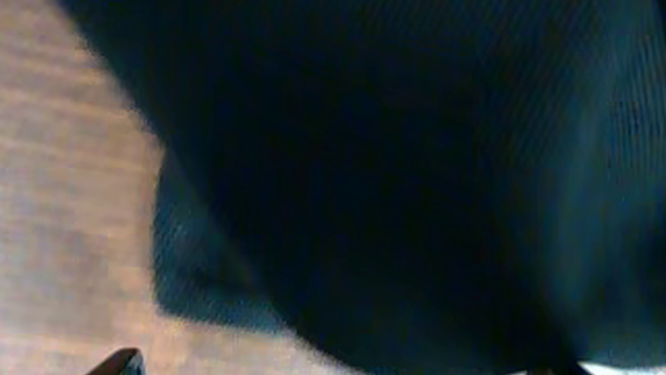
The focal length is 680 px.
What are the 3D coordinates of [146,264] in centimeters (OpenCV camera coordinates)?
(-2.8, 1.2, 10.4)

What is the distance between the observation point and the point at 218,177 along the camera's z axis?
10.1 centimetres

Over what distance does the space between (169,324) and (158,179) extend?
0.024 meters

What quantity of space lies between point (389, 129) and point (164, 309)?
45 millimetres

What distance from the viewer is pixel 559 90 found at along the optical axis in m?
0.097

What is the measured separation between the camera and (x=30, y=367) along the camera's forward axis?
0.107 m

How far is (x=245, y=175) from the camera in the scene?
10.2cm

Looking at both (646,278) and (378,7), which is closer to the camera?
(378,7)

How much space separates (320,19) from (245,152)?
0.022 meters

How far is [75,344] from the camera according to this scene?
0.107m

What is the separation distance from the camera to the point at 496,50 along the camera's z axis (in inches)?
3.80

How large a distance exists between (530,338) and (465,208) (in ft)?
0.089

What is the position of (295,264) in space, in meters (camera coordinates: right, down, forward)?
(-0.006, 0.012, 0.108)

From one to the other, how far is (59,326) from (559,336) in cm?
8.1

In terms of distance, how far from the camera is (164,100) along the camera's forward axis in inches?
3.78

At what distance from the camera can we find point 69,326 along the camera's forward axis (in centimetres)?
10.6

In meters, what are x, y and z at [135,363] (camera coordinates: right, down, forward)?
(-0.026, 0.023, 0.092)

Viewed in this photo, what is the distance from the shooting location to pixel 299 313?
0.360 feet

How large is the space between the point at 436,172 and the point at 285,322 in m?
0.034
